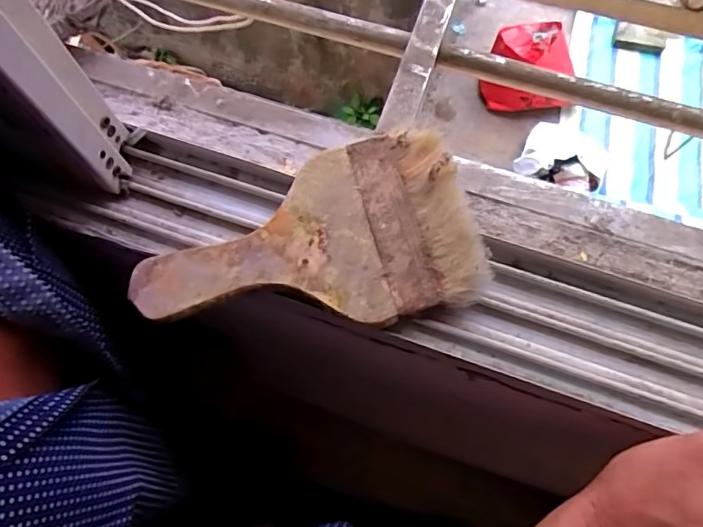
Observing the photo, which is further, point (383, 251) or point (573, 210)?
point (573, 210)

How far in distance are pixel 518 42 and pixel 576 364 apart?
2030 mm

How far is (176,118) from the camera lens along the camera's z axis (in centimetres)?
36.1

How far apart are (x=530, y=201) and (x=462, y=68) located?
0.12 meters

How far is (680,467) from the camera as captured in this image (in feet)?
0.78

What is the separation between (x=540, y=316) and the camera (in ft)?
1.00

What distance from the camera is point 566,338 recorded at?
0.30m

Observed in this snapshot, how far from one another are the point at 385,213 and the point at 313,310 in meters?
0.07

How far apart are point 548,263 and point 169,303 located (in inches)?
8.76

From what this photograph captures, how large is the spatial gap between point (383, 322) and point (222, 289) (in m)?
0.09

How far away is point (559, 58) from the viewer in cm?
203.1

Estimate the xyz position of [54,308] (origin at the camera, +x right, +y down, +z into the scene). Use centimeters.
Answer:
(-15.4, 2.3, 26.9)

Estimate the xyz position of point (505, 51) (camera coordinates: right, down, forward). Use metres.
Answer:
(0.618, -0.852, 2.095)

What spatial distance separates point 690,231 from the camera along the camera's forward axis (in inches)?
12.79

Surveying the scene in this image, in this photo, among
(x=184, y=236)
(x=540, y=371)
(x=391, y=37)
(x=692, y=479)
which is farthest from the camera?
(x=391, y=37)

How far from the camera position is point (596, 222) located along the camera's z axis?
1.079 ft

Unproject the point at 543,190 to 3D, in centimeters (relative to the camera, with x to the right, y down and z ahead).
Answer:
(12.4, -4.7, 33.7)

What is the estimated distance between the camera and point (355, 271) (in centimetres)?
29.6

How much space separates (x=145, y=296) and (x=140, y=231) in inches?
2.05

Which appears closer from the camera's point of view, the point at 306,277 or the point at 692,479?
the point at 692,479

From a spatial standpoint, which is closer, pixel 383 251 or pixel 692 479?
pixel 692 479

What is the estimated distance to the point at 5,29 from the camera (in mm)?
228

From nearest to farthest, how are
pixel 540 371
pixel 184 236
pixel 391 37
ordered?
pixel 540 371 < pixel 184 236 < pixel 391 37
